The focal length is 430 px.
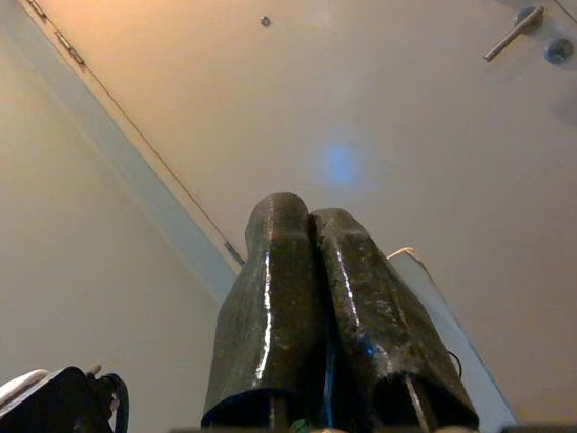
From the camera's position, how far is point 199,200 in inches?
43.45

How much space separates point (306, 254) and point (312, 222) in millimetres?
16

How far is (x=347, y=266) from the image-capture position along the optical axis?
0.222 feet

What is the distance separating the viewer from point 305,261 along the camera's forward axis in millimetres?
69

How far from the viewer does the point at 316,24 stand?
0.95m

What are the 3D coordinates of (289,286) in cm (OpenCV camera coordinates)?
(0.0, 1.0, 6.3)

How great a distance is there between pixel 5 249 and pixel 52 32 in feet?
2.15

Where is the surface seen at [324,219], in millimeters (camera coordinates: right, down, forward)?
(7, 0, 83)

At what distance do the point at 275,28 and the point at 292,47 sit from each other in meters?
0.06

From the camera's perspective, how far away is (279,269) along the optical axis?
65mm

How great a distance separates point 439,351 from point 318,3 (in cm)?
101.3

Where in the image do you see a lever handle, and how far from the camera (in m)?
(515,33), 0.836 m

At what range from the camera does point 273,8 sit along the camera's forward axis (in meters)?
0.97

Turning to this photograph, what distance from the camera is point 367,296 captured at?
0.06 metres

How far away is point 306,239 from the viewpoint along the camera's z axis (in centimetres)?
7.6
